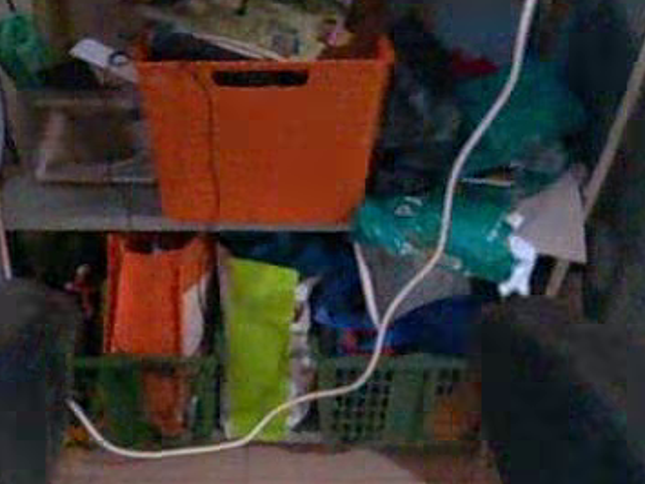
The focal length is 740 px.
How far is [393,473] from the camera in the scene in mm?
1164

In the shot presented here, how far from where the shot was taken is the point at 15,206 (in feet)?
3.08

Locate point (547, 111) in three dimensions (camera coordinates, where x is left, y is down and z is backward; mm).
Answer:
(-288, -167, -1013)

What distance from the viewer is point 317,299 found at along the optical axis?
1.02 meters

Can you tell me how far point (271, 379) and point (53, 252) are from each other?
0.37m

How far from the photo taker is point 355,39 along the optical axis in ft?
2.95

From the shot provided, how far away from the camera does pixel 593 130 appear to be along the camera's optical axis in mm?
1040

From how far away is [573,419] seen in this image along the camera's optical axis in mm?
77

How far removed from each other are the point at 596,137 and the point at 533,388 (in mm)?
996

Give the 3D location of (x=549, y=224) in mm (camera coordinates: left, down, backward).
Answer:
(-264, -19, -912)

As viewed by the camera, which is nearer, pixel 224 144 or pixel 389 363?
pixel 224 144

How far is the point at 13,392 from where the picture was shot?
7.4 centimetres

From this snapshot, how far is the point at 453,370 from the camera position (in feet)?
3.40

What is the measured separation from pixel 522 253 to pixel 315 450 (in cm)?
51.5

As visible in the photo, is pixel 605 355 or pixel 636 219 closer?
pixel 605 355

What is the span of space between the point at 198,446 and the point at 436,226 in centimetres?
52.4

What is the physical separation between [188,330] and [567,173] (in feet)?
1.76

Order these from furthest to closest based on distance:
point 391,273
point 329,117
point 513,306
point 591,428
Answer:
point 391,273 > point 329,117 > point 513,306 > point 591,428

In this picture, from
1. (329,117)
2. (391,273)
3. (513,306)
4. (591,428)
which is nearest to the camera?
(591,428)

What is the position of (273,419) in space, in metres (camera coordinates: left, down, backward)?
(0.076, 0.271, -1.109)

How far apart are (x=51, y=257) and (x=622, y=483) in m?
1.05

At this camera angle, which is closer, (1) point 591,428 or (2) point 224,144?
(1) point 591,428

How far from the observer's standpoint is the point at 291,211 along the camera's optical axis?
35.49 inches
